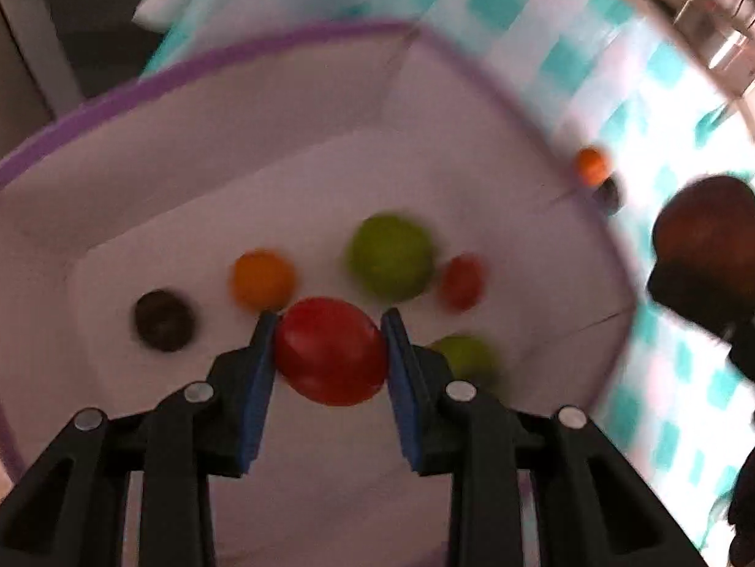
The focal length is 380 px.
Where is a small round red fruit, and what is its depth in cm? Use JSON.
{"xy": [331, 354], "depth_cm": 10.3}
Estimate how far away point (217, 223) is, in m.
0.26
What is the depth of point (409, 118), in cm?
28.9
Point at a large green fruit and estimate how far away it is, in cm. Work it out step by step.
Pixel: (393, 252)
Opposite edges: (352, 238), (431, 277)
Apparent span = √((431 − 352)² + (277 − 238)²) = 88 px
Physical span ≈ 5.3 cm
Depth = focal length × physical span / apparent span = 380 × 5.3 / 88 = 22.9 cm
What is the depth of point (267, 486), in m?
0.19
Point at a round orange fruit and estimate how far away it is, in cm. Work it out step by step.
Pixel: (263, 277)
Opposite edges: (230, 281), (297, 281)
Apparent span = 297 − 230 = 67 px
Physical span ≈ 4.1 cm
Depth = focal length × physical span / apparent span = 380 × 4.1 / 67 = 23.3 cm
